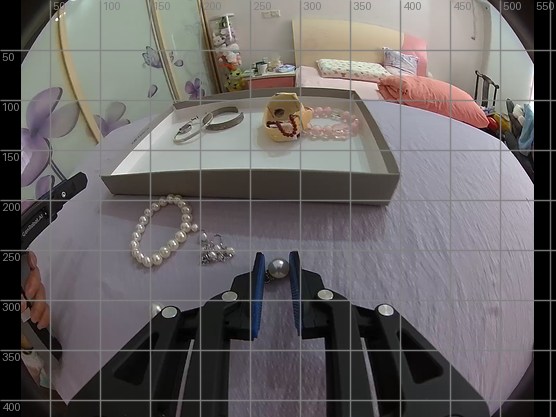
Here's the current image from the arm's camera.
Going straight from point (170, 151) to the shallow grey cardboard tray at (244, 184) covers 0.17 m.
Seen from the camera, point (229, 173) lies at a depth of 0.14 m.
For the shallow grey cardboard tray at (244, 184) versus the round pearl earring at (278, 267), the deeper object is the shallow grey cardboard tray.
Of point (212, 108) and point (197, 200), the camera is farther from point (212, 108).
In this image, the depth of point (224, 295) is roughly 0.08 m.
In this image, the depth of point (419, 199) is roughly 0.15 m.
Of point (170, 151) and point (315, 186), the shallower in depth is point (315, 186).
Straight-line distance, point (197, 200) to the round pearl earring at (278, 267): 0.10 m.
